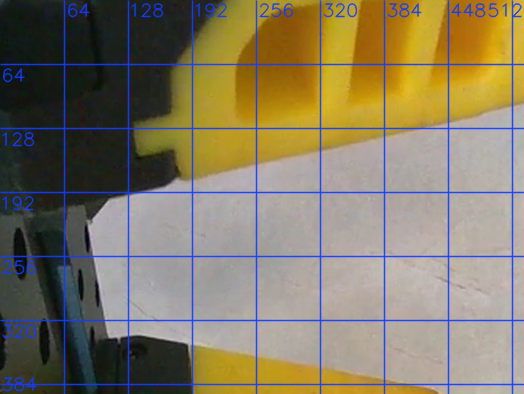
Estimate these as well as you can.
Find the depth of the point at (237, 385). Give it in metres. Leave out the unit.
0.133

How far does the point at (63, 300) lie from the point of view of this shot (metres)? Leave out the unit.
0.101

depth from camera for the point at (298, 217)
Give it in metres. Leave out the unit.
0.221

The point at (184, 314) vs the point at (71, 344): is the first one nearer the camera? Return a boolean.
False

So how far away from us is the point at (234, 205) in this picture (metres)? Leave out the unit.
0.229

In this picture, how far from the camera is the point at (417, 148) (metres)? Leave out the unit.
0.221

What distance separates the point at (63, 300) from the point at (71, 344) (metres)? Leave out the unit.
0.011

